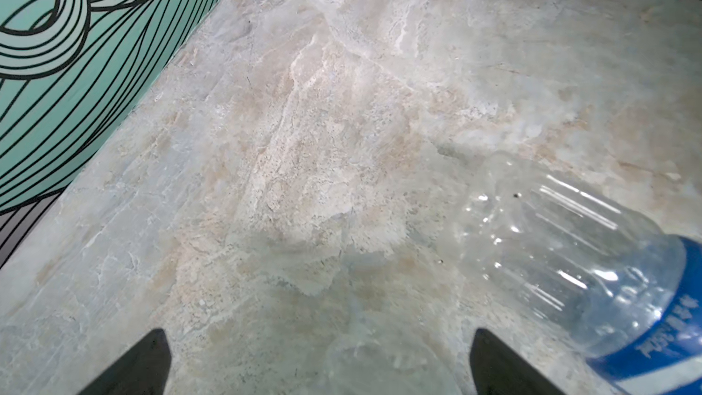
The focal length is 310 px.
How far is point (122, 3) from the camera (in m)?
0.296
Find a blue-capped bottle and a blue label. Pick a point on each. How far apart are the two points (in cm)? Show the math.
Blue-capped bottle: at (663, 312), depth ≈ 10.9 cm
Blue label: at (676, 362), depth ≈ 10.5 cm
Gap across the image ≈ 1.4 cm
Depth gap = 10.9 - 10.5 = 0.4 cm
Distance = √(gap across the image² + depth gap²) = √(1.4² + 0.4²) = 1.5 cm
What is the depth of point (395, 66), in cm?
27.1
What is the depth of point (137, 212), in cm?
20.9
